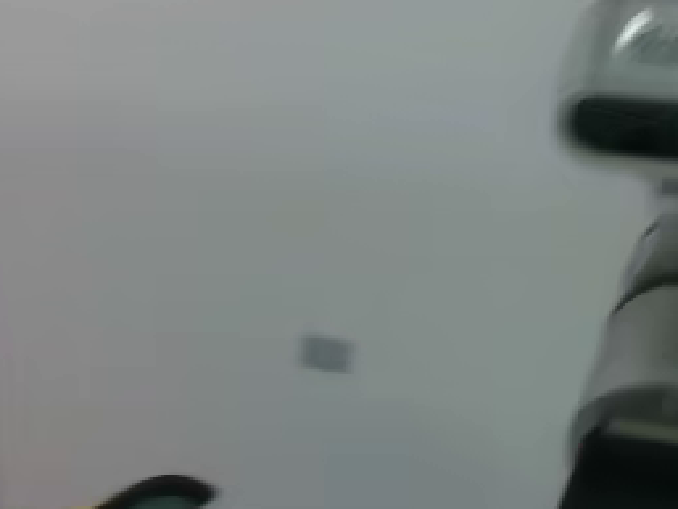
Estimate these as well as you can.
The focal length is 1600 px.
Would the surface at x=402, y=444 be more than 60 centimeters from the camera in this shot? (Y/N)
Y.
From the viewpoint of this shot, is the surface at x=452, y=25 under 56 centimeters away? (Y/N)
N.
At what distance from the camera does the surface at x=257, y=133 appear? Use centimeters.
92.3 centimeters.
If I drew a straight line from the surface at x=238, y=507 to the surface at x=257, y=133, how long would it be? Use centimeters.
21.9 centimeters.
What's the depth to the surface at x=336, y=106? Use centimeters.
92.3 centimeters.
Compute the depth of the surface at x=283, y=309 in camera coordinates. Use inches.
36.7 inches.
